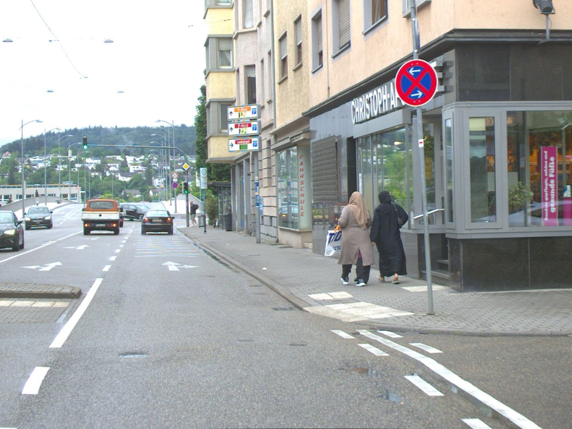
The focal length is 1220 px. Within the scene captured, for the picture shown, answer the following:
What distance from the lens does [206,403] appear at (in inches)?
355

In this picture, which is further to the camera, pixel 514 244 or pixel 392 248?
pixel 392 248

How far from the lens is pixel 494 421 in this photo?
8312 millimetres

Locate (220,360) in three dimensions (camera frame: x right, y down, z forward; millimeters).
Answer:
(-605, 1347, 11349)

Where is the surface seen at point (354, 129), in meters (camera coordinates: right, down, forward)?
(1.57, -1.94, 28.24)

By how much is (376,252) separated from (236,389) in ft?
34.5

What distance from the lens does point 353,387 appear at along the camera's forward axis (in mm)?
9773

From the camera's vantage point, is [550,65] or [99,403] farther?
[550,65]

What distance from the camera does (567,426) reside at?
8066 mm

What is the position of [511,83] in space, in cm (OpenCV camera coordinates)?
(331, -191, 1793)

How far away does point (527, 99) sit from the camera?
17937 mm

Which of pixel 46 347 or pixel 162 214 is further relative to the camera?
pixel 162 214

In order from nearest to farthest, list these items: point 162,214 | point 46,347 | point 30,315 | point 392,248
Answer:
point 46,347 < point 30,315 < point 392,248 < point 162,214

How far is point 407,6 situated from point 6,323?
10.2 m

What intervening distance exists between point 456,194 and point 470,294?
5.25 feet

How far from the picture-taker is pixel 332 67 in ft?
102

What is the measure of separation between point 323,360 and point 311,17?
25095 mm

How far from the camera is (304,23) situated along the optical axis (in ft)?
122

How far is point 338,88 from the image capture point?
30345 millimetres

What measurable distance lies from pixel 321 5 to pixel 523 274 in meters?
16.5

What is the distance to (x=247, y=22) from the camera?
5087 cm

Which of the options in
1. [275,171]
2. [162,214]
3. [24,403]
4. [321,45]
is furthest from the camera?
[162,214]

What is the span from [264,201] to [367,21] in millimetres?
26880
